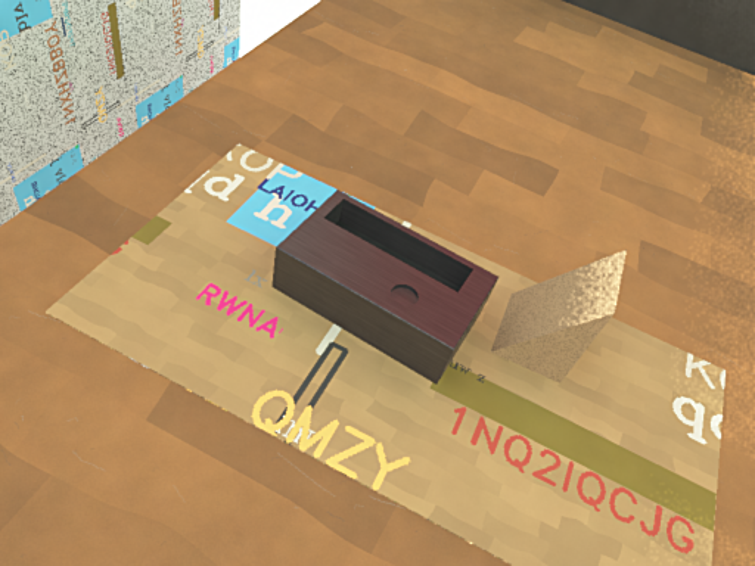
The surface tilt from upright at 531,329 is 33°.
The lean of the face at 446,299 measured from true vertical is 90°.
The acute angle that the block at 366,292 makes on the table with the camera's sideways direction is 30°.
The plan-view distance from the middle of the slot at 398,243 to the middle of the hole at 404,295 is 44mm.
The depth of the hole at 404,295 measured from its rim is 3mm.
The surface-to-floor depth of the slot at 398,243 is 21mm.
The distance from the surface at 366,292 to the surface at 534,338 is 110mm.
